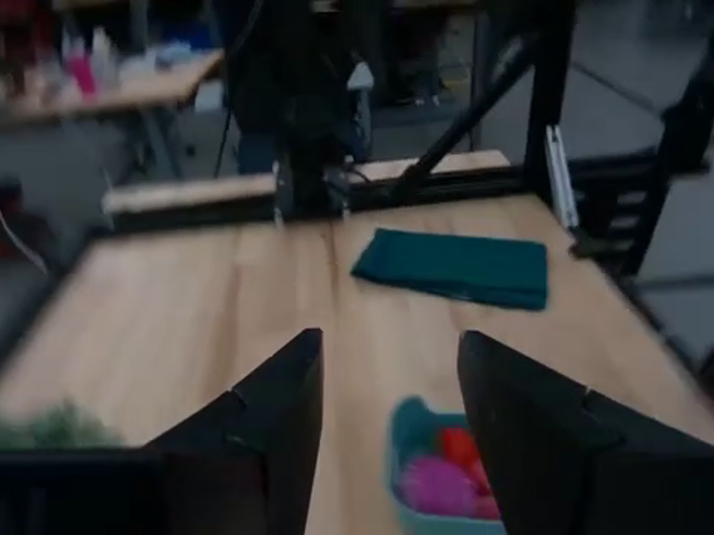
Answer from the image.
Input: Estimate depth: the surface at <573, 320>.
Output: 54.2 cm.
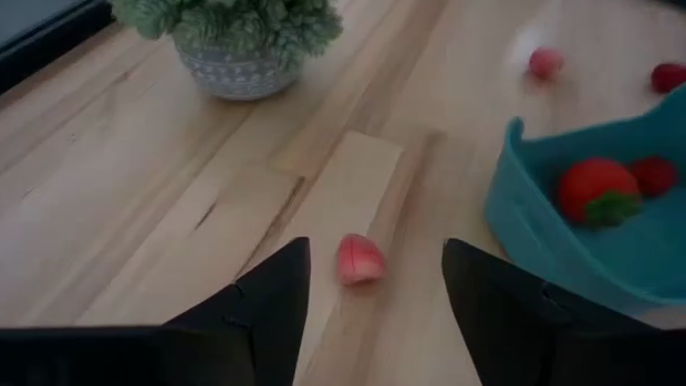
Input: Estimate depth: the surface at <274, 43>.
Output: 20.6 cm.
